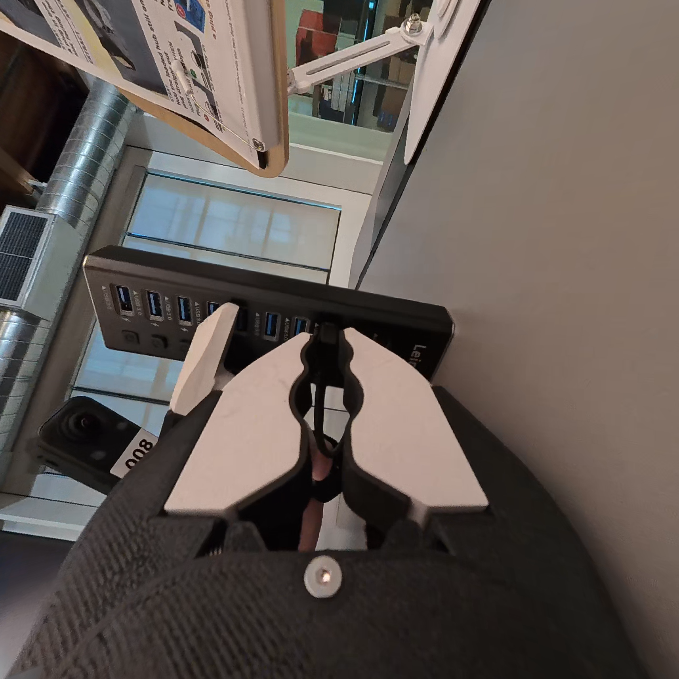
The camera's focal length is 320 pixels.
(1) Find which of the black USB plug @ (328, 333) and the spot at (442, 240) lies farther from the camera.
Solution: The spot at (442, 240) is the farther one.
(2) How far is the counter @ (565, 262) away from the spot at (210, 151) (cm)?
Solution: Straight line: 384.4 cm.
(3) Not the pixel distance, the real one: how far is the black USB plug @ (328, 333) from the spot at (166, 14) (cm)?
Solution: Around 29.1 cm, point to point.
